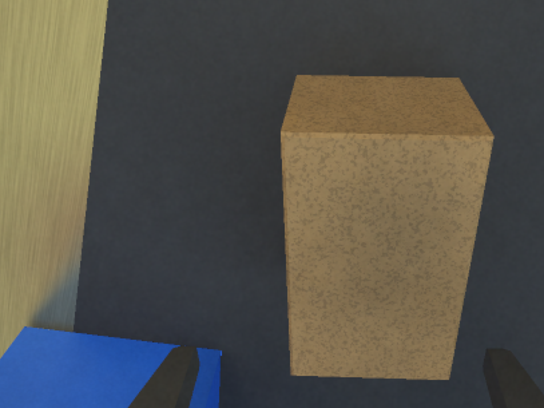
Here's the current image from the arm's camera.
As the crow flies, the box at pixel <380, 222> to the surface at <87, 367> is 12.3cm.
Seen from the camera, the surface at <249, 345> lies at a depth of 19.3cm.
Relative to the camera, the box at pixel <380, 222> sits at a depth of 11.3cm.
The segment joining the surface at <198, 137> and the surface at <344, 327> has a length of 6.7cm.
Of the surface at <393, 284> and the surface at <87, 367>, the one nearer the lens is the surface at <393, 284>.
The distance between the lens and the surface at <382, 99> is 12.1cm.
